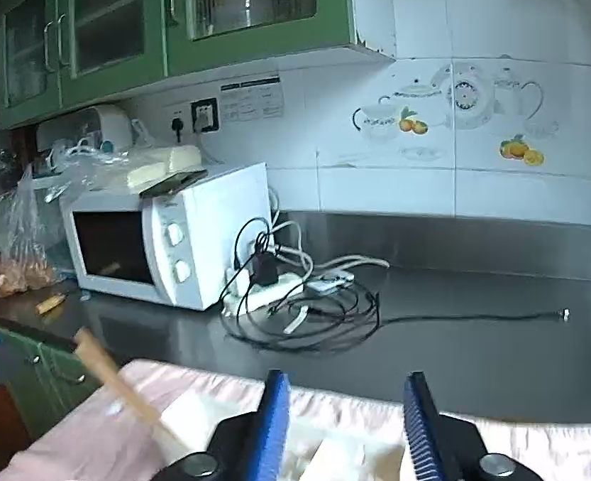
what depth is the holder at (356, 473) at
[cm] Number only. 29.3
Work out how far pixel (174, 378) is from the camera's viewpoint. [cm] Number only. 62.5
Checking: how far is pixel (171, 103) from my camera right now in cm? Number only. 117.5
Give me the range from the camera to pixel (378, 204). [cm] Number only. 102.1
From the viewpoint of this shot, is pixel (357, 214) under 50 cm away? Reply YES or NO. NO
What is the depth value of pixel (419, 116) in cm? Number only. 91.8
Less than 200 cm from the camera: is that where pixel (103, 304) is? Reply YES or NO. YES
